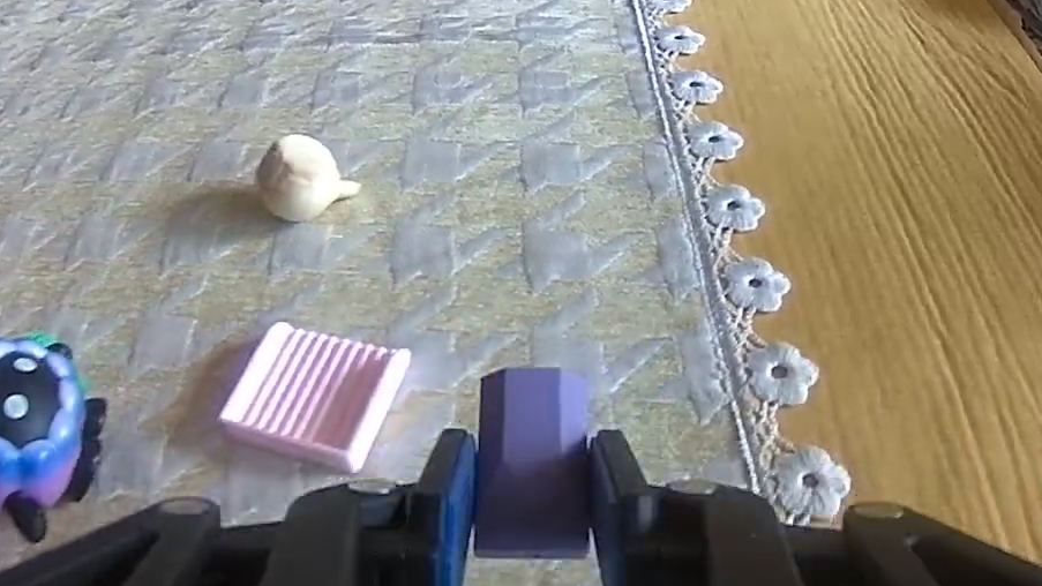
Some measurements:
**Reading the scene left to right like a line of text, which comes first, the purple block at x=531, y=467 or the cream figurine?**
the cream figurine

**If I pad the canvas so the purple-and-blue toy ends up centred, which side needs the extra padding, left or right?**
left

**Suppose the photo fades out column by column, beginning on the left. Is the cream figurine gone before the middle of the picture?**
yes

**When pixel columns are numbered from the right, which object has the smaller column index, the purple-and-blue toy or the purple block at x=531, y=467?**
the purple block

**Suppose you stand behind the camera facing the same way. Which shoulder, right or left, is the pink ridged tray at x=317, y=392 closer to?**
left

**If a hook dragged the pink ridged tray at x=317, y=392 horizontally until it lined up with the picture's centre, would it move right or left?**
right

